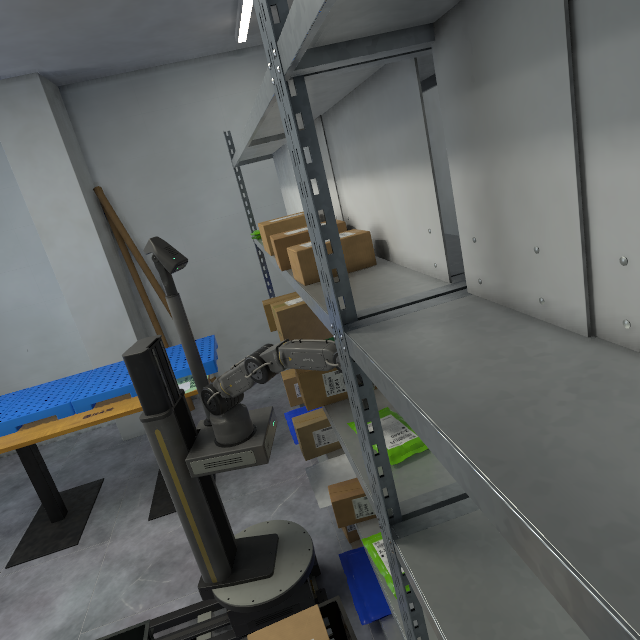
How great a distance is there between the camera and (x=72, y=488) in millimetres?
3291

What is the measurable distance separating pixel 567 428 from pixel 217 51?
398.5 centimetres

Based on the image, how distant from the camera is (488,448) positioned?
41.1 cm

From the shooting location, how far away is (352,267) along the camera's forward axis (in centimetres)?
121.2

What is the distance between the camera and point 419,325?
0.737 meters

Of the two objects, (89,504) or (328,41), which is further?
(89,504)

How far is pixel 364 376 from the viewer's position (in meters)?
0.863

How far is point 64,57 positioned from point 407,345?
10.939 ft

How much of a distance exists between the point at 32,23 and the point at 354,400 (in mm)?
2728

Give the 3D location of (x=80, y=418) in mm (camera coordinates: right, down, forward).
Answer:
(-1296, 533, 2558)

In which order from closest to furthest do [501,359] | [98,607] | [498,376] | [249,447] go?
[498,376] < [501,359] < [249,447] < [98,607]

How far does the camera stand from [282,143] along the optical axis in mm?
2200

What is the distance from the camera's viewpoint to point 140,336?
379.4 cm

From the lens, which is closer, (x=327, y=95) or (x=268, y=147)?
(x=327, y=95)

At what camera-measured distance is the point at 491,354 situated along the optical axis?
1.912ft

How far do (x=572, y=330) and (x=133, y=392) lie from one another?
8.271 feet

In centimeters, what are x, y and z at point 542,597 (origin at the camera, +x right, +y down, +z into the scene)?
(34.6, 43.2, 73.6)

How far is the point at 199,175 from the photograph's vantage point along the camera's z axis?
3856mm

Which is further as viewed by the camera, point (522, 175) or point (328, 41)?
point (328, 41)

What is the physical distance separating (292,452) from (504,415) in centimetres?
277.1

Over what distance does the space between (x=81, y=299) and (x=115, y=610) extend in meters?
2.159

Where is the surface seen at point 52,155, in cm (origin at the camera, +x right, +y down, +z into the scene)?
(-183.3, -112.7, 324.0)

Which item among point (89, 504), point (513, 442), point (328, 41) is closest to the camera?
point (513, 442)
